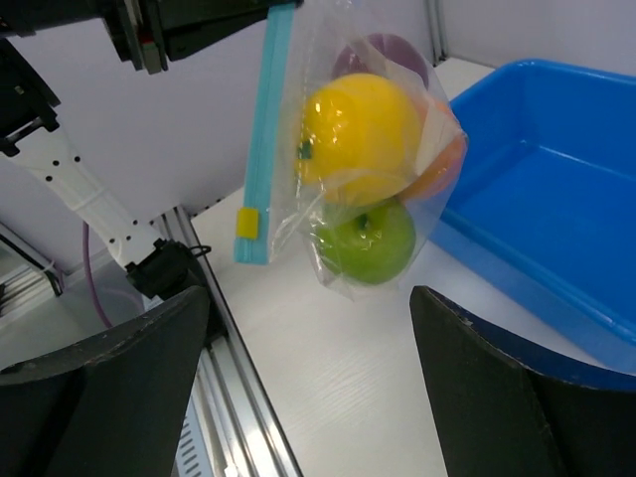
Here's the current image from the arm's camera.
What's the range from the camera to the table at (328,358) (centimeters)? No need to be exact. Estimated at 49 centimeters.
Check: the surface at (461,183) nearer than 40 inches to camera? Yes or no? Yes
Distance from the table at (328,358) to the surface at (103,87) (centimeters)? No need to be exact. I'd say 61 centimeters.
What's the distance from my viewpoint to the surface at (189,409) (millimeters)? 511 millimeters or so.
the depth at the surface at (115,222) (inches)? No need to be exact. About 19 inches from the camera.
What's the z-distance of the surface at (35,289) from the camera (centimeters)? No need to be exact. Somewhere near 83 centimeters.
